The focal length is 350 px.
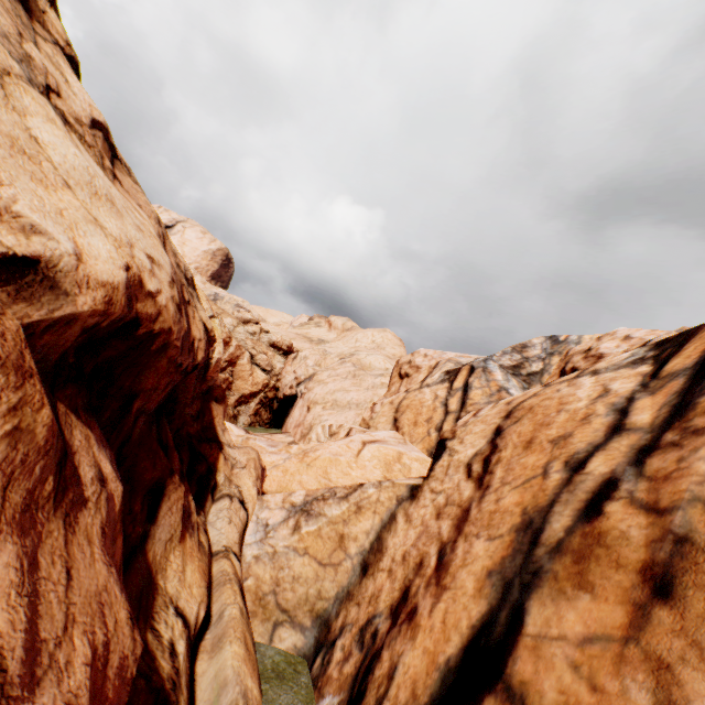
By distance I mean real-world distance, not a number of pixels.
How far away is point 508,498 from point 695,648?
174 inches

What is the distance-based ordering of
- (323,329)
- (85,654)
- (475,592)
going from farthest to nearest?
1. (323,329)
2. (475,592)
3. (85,654)

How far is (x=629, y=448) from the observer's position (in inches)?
241

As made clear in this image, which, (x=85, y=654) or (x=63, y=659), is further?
(x=85, y=654)

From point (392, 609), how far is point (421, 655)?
7.59 ft

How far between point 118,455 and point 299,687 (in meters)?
7.58

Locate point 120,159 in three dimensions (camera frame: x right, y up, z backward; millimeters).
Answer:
(-6146, 5124, -9344)

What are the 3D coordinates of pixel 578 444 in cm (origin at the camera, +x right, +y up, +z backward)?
(461, -187, -717)

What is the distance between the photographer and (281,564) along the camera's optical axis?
11641mm

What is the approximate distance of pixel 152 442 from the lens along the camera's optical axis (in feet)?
26.2

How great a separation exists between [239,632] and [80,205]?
9.65m

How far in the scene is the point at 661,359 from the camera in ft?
25.6

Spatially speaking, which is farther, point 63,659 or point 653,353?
point 653,353

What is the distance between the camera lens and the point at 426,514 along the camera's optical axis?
34.0 ft

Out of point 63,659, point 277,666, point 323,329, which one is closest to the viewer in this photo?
point 63,659

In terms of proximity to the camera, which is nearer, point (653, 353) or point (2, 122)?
point (2, 122)

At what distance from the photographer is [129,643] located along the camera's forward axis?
13.2 feet

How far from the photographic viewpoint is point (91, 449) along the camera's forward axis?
15.9 ft

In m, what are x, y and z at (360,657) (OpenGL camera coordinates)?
(0.19, -7.14, -8.26)

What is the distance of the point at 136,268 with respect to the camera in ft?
19.0

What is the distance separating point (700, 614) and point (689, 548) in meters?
0.72

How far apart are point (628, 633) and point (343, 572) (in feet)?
29.6

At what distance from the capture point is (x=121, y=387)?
6352 millimetres
